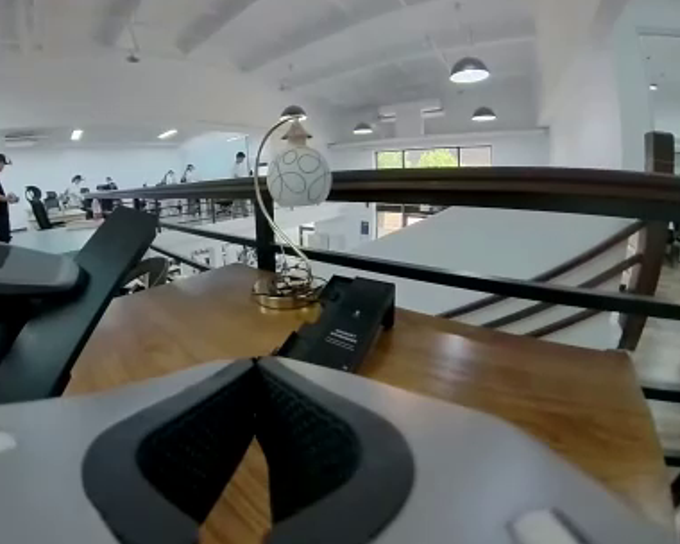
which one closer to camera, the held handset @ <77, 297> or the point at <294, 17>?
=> held handset @ <77, 297>
